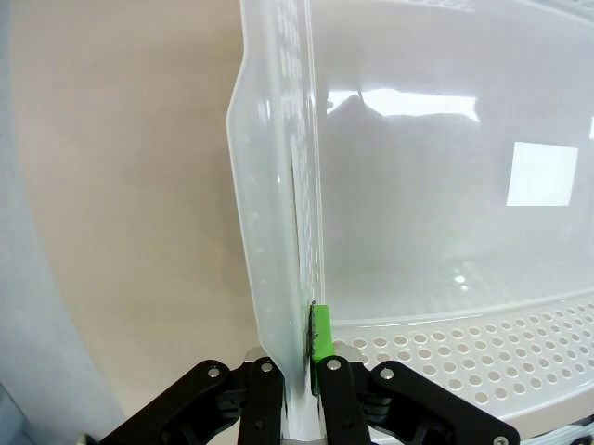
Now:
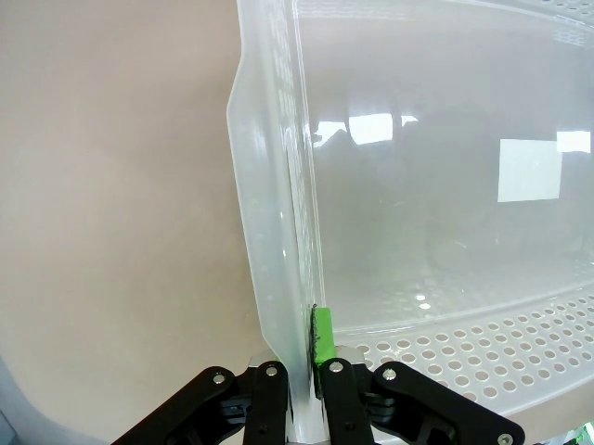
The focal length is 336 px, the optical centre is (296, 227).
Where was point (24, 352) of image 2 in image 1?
hidden
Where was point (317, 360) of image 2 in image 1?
on the gripper
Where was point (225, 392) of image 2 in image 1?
on the gripper
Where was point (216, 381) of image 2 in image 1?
on the gripper
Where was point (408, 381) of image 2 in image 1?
on the gripper
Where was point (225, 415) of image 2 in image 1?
on the gripper
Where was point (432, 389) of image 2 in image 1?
on the gripper
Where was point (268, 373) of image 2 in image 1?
on the gripper
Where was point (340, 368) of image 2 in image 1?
on the gripper
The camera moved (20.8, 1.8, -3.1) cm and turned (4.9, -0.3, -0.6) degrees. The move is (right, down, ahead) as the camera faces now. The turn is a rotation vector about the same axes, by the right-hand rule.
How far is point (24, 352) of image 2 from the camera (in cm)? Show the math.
In image 1: hidden, so can't triangulate
Depth by eye ≈ 27.0 cm
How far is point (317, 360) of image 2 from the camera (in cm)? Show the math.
In image 1: it moves with the camera, so can't triangulate
Depth by eye ≈ 10.9 cm
